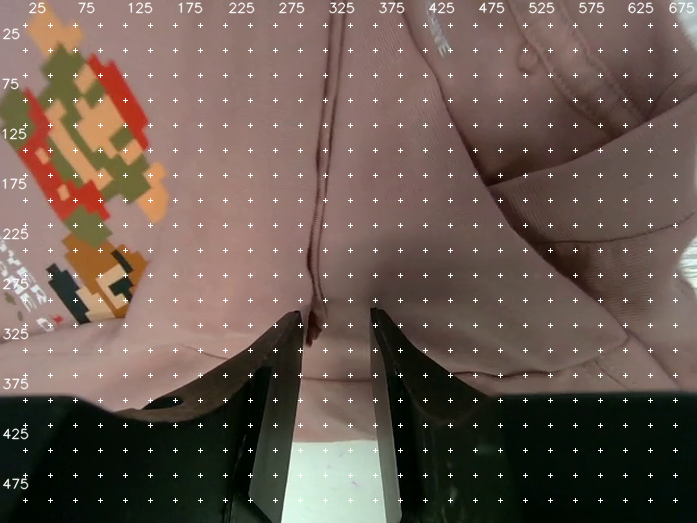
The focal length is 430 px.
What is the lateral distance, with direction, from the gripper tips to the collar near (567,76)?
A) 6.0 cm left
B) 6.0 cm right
B
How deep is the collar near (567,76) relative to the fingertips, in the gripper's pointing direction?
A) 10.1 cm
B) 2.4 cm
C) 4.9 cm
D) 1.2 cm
B
